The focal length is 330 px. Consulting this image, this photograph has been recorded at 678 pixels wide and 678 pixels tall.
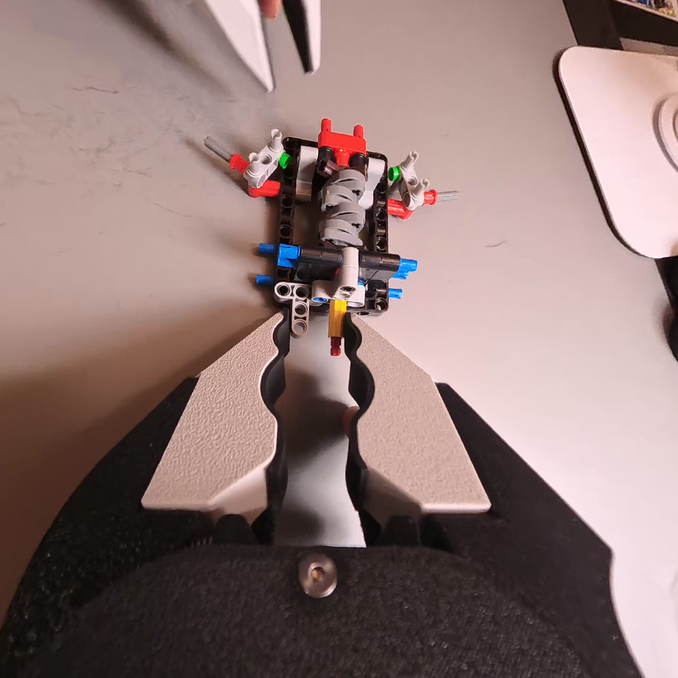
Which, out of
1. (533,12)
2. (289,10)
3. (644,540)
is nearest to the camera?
(289,10)

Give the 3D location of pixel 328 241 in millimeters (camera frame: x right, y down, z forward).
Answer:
(-6, -42, 142)

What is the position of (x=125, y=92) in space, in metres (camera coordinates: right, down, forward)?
(-0.106, -0.121, 0.158)

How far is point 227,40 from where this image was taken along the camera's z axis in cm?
18.1

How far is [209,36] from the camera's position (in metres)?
0.178

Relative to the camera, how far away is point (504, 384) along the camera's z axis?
182mm

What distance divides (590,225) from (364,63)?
0.178 meters

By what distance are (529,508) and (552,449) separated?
143 millimetres

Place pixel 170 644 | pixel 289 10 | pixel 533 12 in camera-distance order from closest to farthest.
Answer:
pixel 170 644, pixel 289 10, pixel 533 12

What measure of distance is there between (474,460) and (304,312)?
0.094m

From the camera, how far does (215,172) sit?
0.162 metres

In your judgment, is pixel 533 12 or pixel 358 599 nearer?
pixel 358 599

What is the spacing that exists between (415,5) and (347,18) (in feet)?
0.183

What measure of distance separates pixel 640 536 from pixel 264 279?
24.1 cm

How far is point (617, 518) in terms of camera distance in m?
0.183

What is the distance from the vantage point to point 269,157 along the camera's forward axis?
0.153m

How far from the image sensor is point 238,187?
0.164 meters

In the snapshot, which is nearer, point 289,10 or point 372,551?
point 372,551

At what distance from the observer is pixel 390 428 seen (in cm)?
8.0

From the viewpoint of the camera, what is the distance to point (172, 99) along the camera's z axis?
0.164 meters

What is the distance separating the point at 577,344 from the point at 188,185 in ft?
0.760

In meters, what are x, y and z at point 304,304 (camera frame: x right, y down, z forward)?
(-0.016, -0.015, 0.142)
